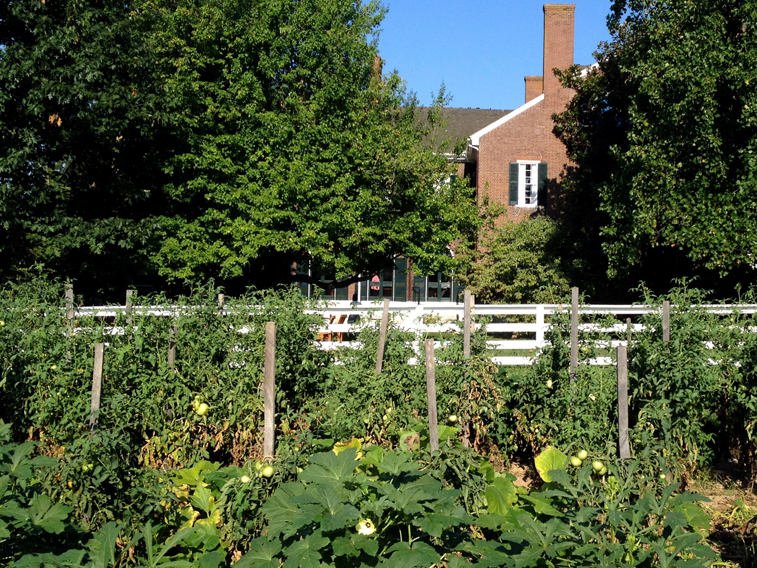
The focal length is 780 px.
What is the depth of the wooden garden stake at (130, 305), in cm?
793.0
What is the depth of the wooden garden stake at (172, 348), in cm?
705.9
